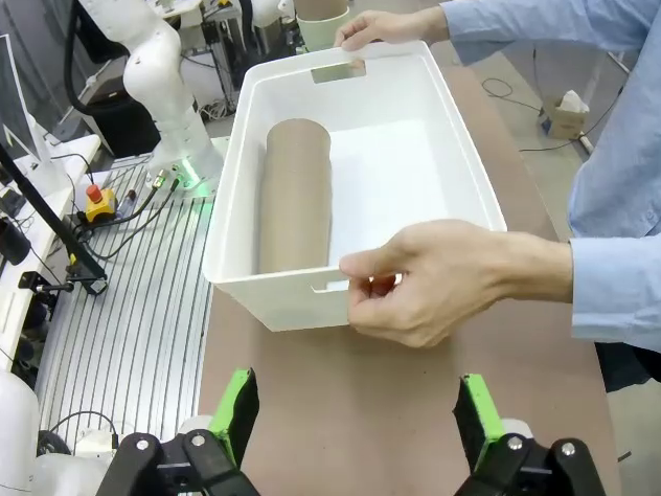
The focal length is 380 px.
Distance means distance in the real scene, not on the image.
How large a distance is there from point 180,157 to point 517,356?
0.852 meters

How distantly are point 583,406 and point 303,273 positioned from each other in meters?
0.447

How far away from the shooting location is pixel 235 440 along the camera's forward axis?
10.2 centimetres

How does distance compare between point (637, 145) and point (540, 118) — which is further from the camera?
point (540, 118)

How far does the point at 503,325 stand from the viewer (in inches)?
19.84

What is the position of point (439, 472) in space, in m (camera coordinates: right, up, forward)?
(0.139, -0.281, 0.397)

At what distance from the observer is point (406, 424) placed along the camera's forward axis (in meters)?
0.440

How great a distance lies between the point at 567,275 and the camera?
0.725 ft

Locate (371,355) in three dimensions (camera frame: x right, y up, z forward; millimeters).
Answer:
(58, -149, 503)

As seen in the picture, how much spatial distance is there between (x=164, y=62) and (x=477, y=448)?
80.9cm

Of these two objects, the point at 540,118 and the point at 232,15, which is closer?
the point at 232,15

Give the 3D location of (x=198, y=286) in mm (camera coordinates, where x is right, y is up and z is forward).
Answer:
(-286, -81, 769)

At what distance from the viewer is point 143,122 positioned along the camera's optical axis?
204.1 cm

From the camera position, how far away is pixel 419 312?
23.9 centimetres

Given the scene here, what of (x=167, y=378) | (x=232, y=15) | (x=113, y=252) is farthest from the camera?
(x=232, y=15)

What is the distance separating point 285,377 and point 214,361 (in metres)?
0.111

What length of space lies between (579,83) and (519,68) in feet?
1.934

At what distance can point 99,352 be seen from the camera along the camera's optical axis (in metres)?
0.686

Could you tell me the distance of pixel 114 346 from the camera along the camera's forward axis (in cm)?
69.2

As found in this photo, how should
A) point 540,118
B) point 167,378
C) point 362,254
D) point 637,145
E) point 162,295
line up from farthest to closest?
point 540,118 > point 162,295 > point 167,378 > point 637,145 > point 362,254

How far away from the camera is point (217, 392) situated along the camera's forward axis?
1.600ft

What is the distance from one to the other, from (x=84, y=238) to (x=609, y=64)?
4748 mm

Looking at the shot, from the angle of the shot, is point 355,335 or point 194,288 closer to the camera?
point 355,335
